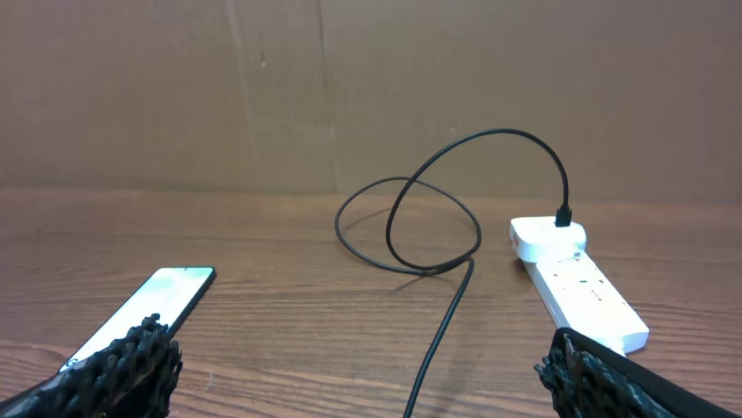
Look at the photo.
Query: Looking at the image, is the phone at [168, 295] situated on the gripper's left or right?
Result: Left
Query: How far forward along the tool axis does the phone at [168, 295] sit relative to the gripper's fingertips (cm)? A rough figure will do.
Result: 26 centimeters
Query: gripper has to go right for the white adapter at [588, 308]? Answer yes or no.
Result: Yes
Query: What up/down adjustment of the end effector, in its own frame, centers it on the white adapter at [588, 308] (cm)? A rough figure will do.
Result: 15 centimeters down
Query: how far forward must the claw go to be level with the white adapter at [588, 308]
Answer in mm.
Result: 194 millimeters
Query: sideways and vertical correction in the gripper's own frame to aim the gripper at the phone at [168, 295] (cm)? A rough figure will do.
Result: 22 centimeters left / 18 centimeters down
